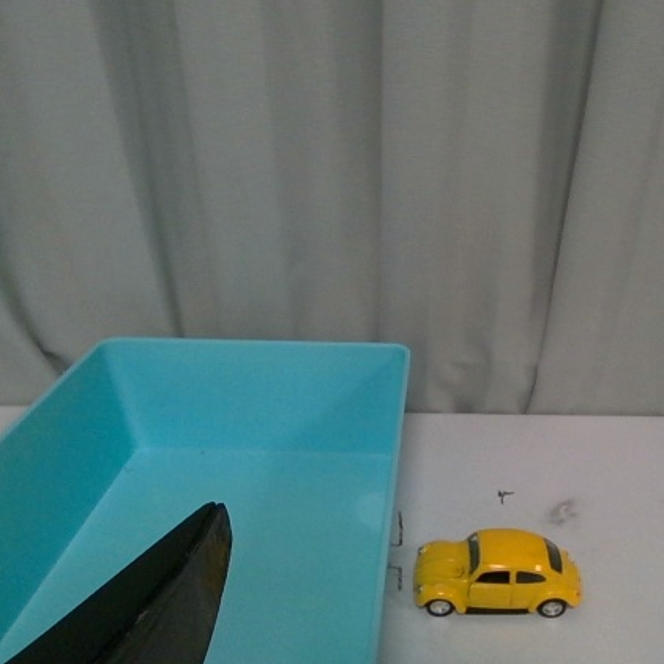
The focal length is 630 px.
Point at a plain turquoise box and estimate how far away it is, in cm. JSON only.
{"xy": [74, 484], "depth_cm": 44.1}
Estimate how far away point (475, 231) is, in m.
0.463
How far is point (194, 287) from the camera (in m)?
0.500
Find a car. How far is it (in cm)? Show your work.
Position in the image: (502, 570)
Opposite edges: (415, 571), (579, 574)
Apparent size = √((579 - 415)² + (574 - 571)²) = 164 px
Actual size ≈ 10.1 cm
Depth = focal length × actual size / apparent size = 630 × 10.1 / 164 = 38.8 cm
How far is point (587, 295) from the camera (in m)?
0.492
